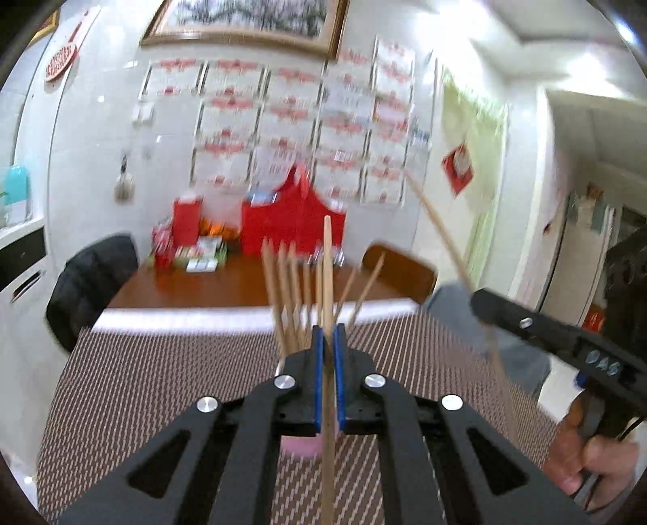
The picture puts the spot at [365, 162] at a depth of 116.3 cm.
Going straight from the spot at [365, 162] to the spot at [217, 388] covers 116.8 cm.
From where the picture was taken, the spot at [263, 61] is about 78.8 cm away.
The spot at [320, 56] appears at a camera distance of 85.6 cm.
Of the spot at [217, 388] and the spot at [338, 192], the one nearer the lens is the spot at [217, 388].
Straight-line distance, the spot at [299, 72] to the spot at [263, 61]: 17.6 cm.
Seen from the camera, the spot at [447, 87] lies at a depth of 114.5 cm.
The distance from the camera to the spot at [299, 72] is 86.8 cm.
